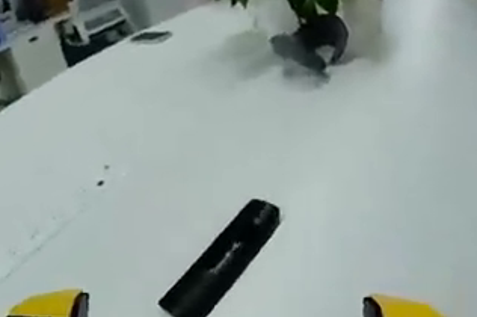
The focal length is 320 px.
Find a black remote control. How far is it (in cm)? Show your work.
Pixel: (219, 261)
Edges: (208, 247), (240, 276)
Span in pixels = √((240 - 208)² + (276 - 247)²) = 43 px
Physical span ≈ 4.0 cm
Depth = focal length × physical span / span in pixels = 320 × 4.0 / 43 = 29.8 cm
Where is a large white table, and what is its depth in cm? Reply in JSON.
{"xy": [411, 141], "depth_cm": 38.0}
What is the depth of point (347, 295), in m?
0.238
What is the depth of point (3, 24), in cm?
222.5
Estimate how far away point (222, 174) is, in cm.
39.4
